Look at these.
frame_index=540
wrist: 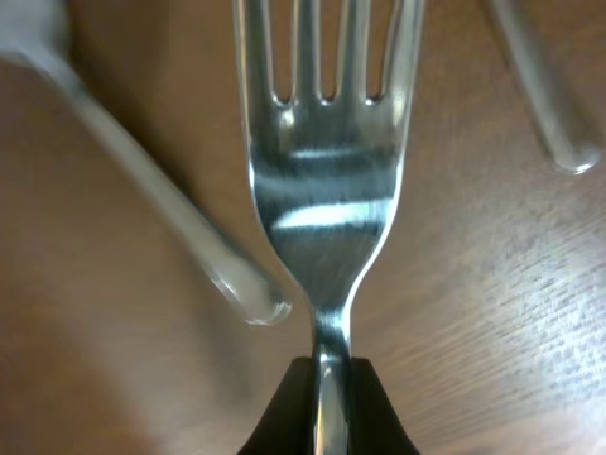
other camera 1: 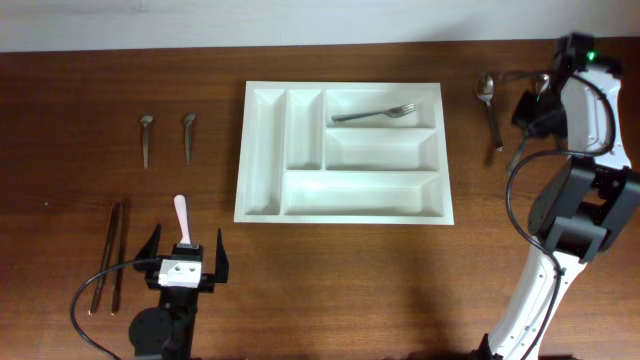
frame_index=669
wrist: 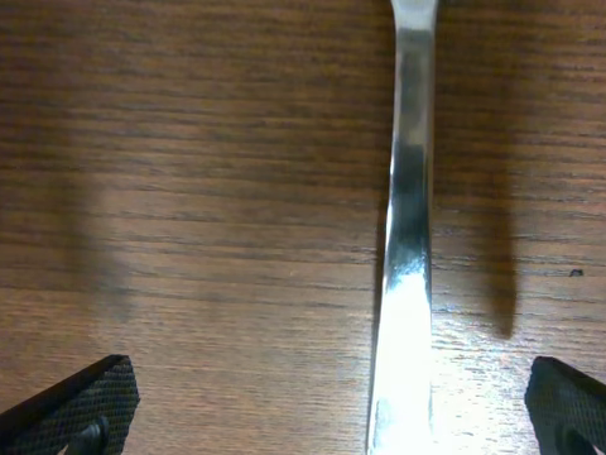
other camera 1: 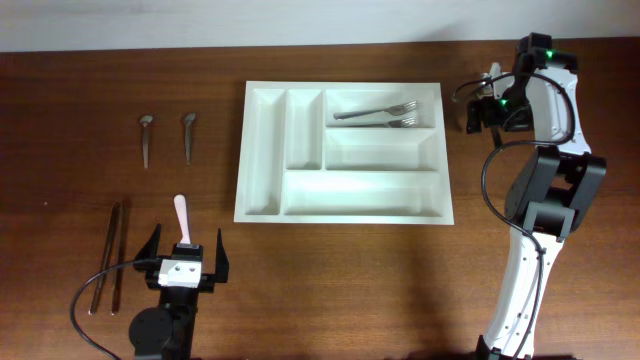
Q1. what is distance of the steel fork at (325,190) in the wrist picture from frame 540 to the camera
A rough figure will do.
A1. Close to 0.08m.

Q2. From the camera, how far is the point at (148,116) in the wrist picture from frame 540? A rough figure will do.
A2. I'd say 0.15m.

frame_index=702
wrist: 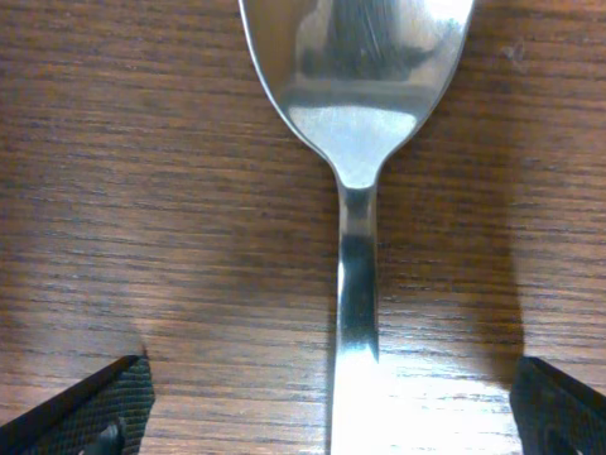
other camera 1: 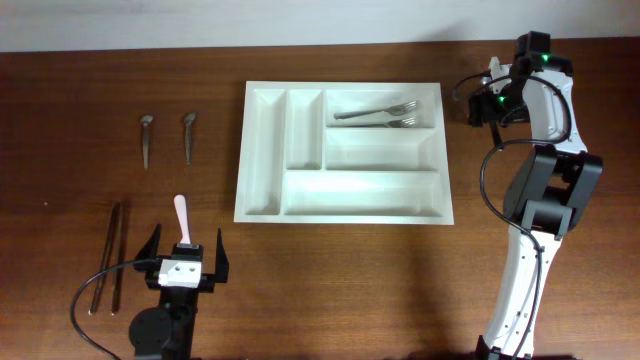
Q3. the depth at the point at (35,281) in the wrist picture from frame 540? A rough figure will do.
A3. The point at (35,281) in the wrist picture from frame 540 sits about 0.17m away.

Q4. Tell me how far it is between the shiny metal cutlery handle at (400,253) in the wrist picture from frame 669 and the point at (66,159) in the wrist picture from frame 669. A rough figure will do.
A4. 0.08m or so.

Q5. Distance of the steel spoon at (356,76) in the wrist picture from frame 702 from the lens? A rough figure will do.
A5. I'd say 0.08m.

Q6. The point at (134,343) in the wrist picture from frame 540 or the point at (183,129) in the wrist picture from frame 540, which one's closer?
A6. The point at (183,129) in the wrist picture from frame 540 is closest.

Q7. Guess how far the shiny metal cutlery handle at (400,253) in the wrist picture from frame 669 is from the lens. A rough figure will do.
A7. About 0.10m.

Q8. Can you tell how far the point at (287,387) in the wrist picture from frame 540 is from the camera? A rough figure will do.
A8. Close to 0.08m.

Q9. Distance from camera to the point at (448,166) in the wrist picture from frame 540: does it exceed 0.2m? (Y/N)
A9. N.

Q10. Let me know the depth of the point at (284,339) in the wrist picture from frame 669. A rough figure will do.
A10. Maybe 0.11m.

